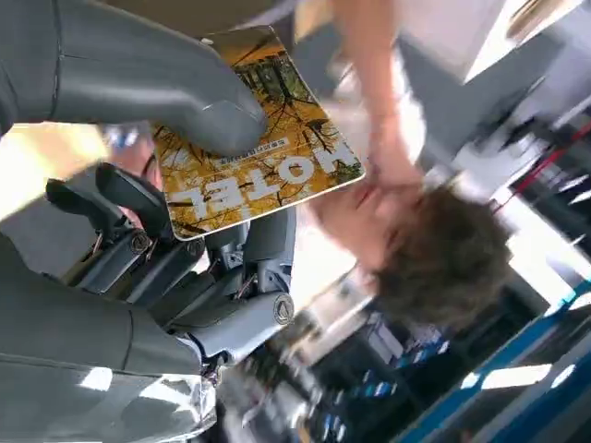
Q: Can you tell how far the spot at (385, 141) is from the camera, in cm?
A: Around 65.2 cm
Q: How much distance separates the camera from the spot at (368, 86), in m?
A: Around 0.656 m
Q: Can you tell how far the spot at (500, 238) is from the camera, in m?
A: Around 0.576 m
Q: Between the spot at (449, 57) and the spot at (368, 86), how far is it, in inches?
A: Around 6.6 in
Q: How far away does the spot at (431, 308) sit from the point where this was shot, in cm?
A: Around 60.7 cm
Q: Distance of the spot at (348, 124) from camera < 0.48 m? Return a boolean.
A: False
